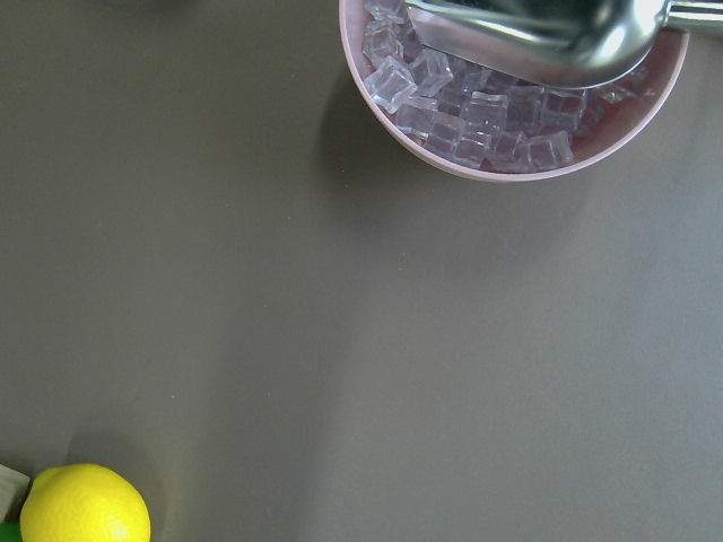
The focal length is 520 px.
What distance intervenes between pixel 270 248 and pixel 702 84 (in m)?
0.342

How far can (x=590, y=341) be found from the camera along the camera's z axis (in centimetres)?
37.6

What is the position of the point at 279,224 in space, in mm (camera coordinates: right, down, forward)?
(-62, -34, 389)

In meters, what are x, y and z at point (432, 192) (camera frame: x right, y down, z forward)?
(0.051, -0.057, 0.387)

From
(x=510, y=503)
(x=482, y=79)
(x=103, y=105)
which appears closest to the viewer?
(x=482, y=79)

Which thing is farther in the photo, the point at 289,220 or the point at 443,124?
the point at 289,220

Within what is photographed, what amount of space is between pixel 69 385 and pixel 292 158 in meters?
0.236

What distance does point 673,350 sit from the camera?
373 mm

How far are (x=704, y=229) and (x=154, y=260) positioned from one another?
0.404 m

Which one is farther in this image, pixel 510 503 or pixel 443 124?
pixel 510 503

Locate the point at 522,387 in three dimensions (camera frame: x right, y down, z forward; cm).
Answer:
(11.5, 8.5, 37.6)

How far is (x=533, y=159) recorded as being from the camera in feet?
1.063

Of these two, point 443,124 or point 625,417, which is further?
point 625,417

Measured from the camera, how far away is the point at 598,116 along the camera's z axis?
337 millimetres

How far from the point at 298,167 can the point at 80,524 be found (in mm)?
276

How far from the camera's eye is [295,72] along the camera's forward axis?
0.395 metres

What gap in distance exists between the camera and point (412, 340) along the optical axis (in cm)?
38.0

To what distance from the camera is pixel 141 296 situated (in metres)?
0.389

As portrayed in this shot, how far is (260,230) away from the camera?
1.275 feet

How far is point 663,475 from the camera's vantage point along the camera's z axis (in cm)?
36.8

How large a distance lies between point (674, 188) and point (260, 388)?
0.336 m

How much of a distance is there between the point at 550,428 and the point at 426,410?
0.293 feet

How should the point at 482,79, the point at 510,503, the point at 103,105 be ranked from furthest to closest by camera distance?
the point at 103,105, the point at 510,503, the point at 482,79
